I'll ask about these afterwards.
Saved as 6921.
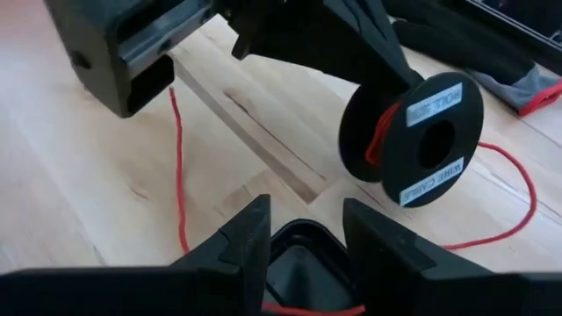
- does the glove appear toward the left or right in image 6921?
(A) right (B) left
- A
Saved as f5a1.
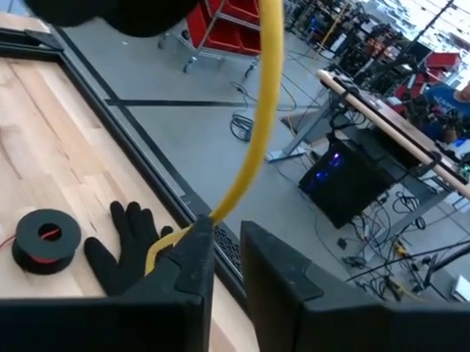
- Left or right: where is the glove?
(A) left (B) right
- A
